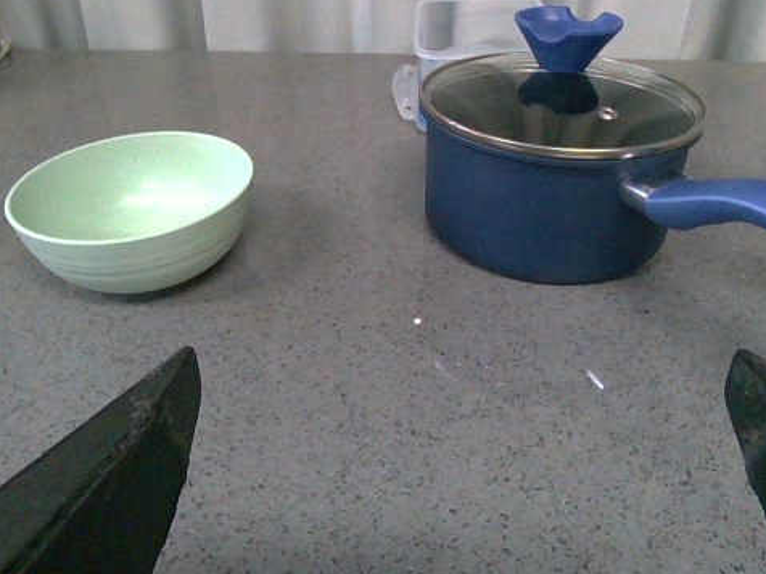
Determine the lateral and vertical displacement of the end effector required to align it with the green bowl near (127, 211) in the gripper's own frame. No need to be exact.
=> 19 centimetres left, 14 centimetres down
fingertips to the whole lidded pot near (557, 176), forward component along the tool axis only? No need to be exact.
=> roughly 23 centimetres
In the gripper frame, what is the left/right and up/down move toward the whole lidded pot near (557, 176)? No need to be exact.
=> 7 centimetres right, 8 centimetres down
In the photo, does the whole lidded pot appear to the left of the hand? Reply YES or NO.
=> NO
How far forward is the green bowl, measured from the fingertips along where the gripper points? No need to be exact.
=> roughly 30 centimetres
